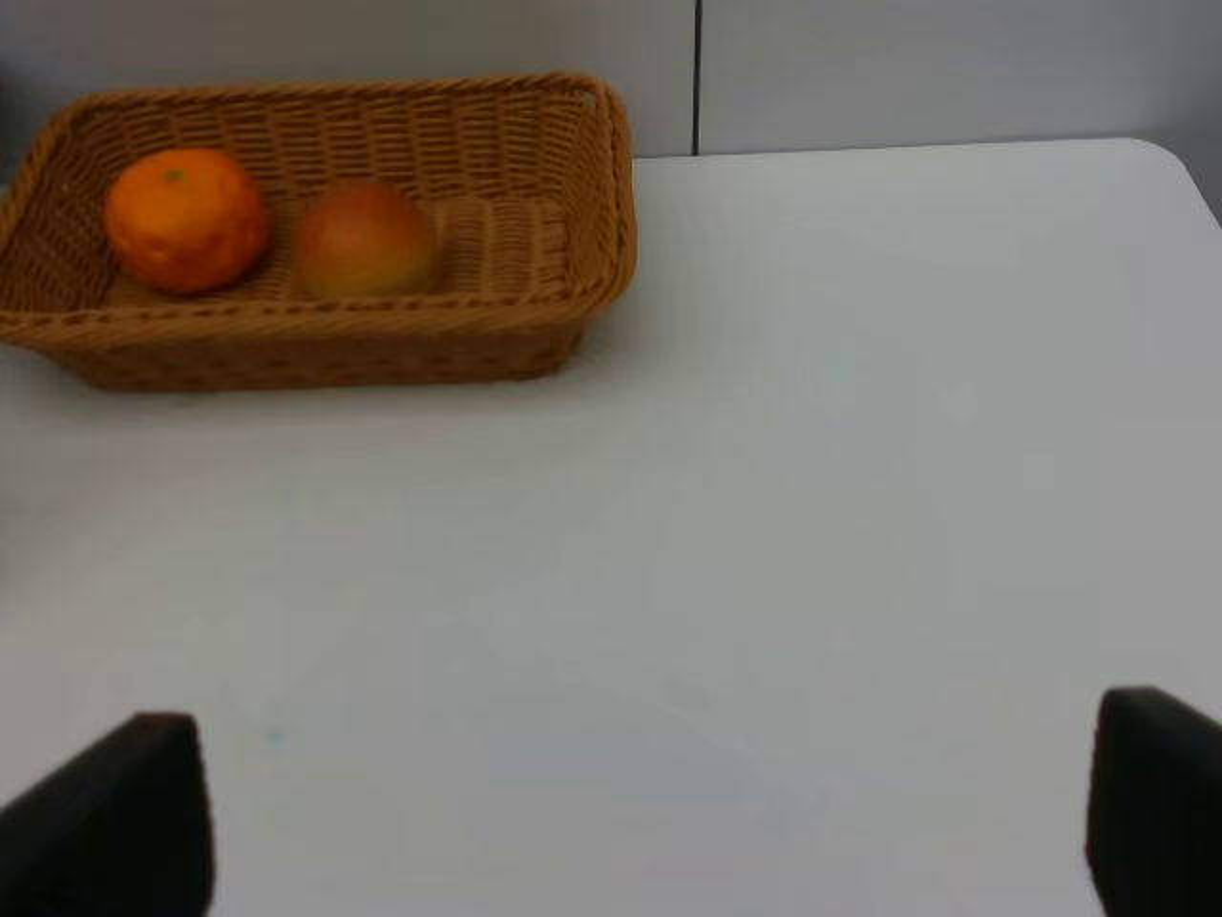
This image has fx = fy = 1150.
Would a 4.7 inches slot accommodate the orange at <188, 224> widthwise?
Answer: yes
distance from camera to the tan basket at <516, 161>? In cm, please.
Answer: 59.4 centimetres
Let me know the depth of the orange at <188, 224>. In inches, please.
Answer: 20.5 inches
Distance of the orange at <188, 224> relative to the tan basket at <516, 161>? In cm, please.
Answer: 16.6 centimetres
